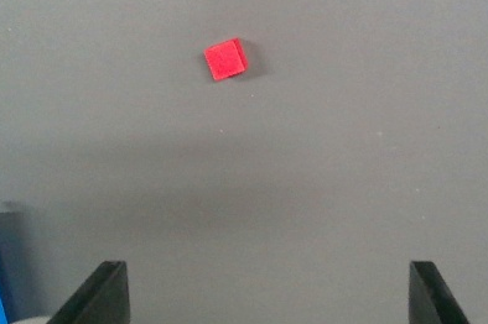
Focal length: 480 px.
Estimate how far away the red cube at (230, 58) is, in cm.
55.6
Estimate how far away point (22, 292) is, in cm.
62.0
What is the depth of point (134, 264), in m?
0.610
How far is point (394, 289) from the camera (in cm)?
61.6
